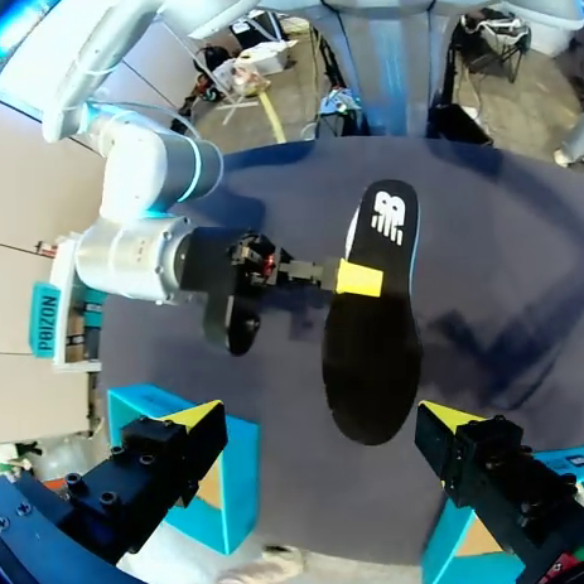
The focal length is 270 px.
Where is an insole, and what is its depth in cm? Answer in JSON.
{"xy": [373, 324], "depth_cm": 22.2}
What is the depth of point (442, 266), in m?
0.443
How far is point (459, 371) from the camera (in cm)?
41.7
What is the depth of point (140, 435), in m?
0.066
